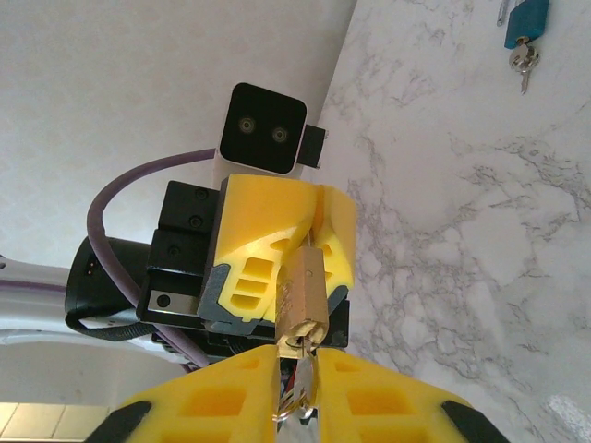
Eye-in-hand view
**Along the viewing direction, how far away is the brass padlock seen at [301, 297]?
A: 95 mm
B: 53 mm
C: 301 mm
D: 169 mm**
A

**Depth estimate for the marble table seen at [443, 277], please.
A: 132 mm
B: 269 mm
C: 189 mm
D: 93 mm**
B

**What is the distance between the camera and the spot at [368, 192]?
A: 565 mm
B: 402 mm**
B

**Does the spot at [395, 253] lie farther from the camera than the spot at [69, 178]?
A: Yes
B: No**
B

